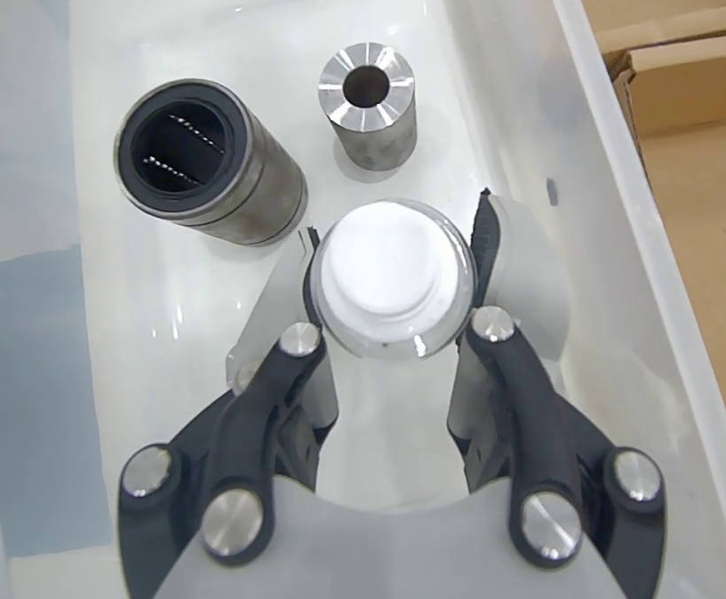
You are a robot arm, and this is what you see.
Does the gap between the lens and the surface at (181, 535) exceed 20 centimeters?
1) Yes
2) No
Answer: 2) No
